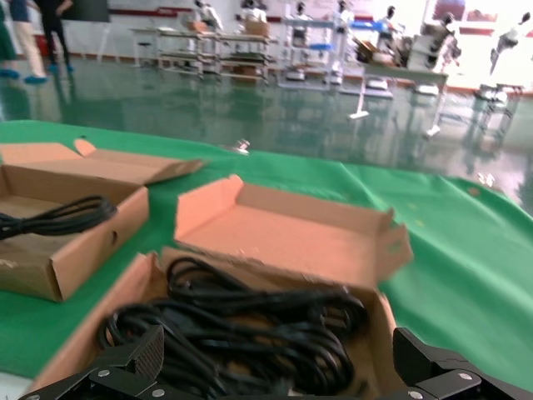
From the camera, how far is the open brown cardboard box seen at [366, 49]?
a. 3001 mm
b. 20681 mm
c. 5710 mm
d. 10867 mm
a
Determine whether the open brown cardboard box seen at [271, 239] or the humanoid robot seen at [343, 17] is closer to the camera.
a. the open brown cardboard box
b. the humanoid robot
a
